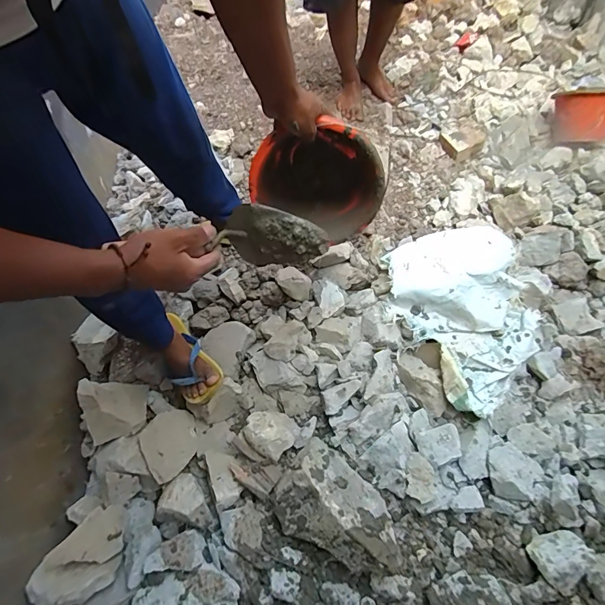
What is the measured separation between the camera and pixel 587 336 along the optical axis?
112.9cm

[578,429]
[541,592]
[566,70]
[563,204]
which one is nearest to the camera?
[541,592]

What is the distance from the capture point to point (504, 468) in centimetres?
90.4

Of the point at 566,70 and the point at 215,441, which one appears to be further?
the point at 566,70

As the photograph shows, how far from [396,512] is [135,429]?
0.682m

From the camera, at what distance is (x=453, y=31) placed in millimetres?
1898

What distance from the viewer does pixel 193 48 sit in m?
1.628

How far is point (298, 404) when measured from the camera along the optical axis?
1.047 meters

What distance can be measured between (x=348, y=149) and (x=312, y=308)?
454 millimetres

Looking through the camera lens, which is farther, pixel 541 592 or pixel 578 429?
pixel 578 429

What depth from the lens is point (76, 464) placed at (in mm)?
1012

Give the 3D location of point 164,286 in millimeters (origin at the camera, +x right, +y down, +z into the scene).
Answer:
(-165, -19, 455)

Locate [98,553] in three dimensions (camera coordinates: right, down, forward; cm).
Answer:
(-45.4, 55.8, 84.3)

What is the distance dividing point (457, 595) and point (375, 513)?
21.7cm

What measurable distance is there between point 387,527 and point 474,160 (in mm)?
1293

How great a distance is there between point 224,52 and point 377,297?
1310 mm

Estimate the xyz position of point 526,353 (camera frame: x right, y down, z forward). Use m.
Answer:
(0.602, 0.138, 1.018)

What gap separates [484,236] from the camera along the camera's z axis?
118.5cm

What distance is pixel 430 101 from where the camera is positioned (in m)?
1.574

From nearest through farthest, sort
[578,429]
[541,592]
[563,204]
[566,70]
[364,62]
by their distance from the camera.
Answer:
[541,592], [578,429], [563,204], [364,62], [566,70]

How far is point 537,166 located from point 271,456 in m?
1.371

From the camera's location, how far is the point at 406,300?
1028 mm
